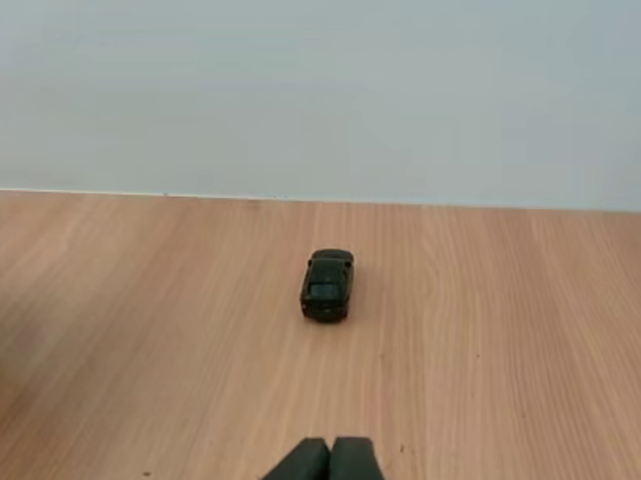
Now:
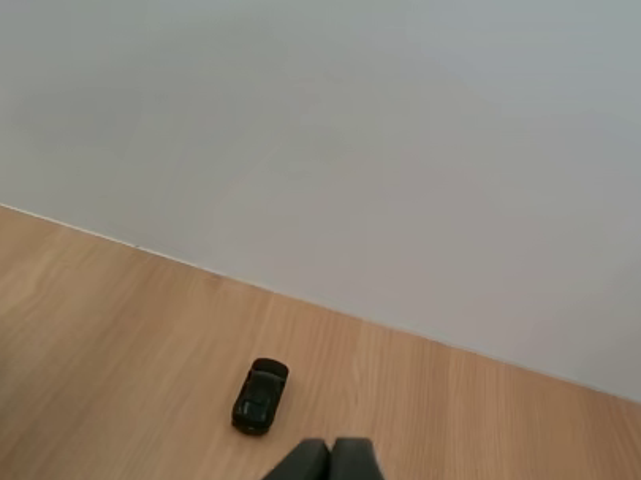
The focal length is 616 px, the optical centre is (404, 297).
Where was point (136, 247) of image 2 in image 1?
[165, 195]
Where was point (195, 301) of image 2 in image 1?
[237, 225]
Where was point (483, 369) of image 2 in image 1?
[570, 220]
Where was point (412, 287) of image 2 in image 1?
[465, 148]
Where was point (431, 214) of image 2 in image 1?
[462, 49]
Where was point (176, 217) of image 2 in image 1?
[195, 145]
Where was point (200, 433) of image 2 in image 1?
[271, 332]
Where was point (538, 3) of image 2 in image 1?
out of view
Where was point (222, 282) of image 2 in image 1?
[262, 205]
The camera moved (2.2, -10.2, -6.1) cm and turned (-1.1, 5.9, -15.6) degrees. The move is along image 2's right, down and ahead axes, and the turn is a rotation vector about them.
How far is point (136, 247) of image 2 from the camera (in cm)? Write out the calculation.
Match in image 1: (165, 195)
Lens distortion: small
Without the rotation = (165, 195) rotated by (1.1, -5.9, 15.6) degrees = (129, 106)
Disparity in y = 106 - 247 = -141 px
Pixels from centre = 106 - 297 = -191 px
Depth = (focal length * move down - pixels from centre * move ahead) / disparity = (616 * (-10.2) - (-191) * (-6.1)) / (-141) = (-6283.2 - 1165.1) / (-141) = -7448.3 / (-141) = 52.8 cm
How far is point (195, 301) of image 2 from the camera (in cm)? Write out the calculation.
Match in image 1: (237, 225)
Lens distortion: small
Without the rotation = (237, 225) rotated by (1.1, -5.9, 15.6) degrees = (195, 158)
Disparity in y = 158 - 301 = -143 px
Pixels from centre = 158 - 297 = -139 px
Depth = (focal length * move down - pixels from centre * move ahead) / disparity = (616 * (-10.2) - (-139) * (-6.1)) / (-143) = (-6283.2 - 847.9) / (-143) = -7131.1 / (-143) = 49.9 cm
